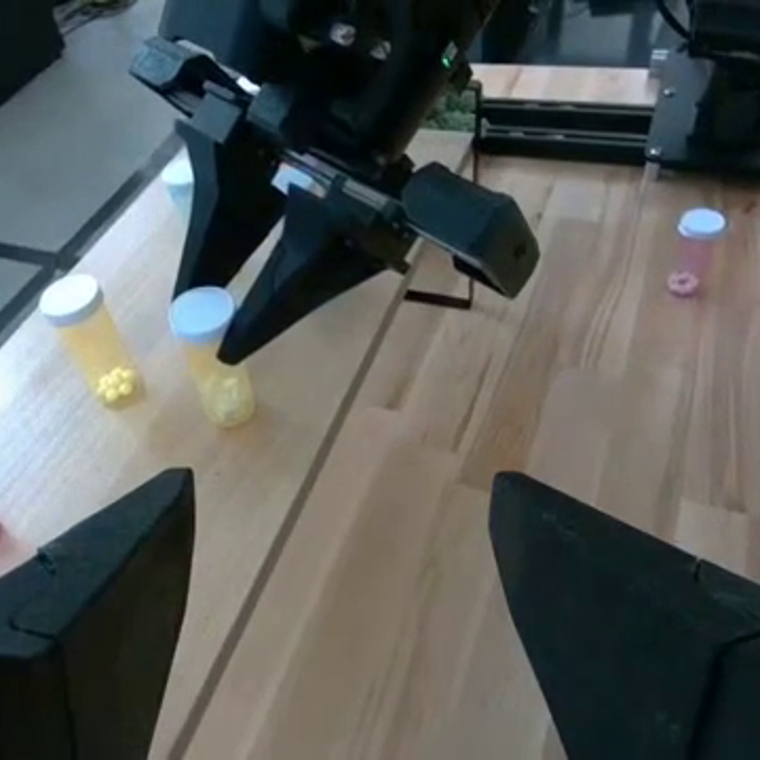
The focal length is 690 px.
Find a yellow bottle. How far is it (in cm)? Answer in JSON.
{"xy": [74, 313], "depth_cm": 29.2}
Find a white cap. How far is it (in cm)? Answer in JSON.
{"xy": [201, 309], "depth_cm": 26.9}
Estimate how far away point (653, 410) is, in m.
0.447
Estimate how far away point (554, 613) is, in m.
0.087
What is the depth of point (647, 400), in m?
0.453
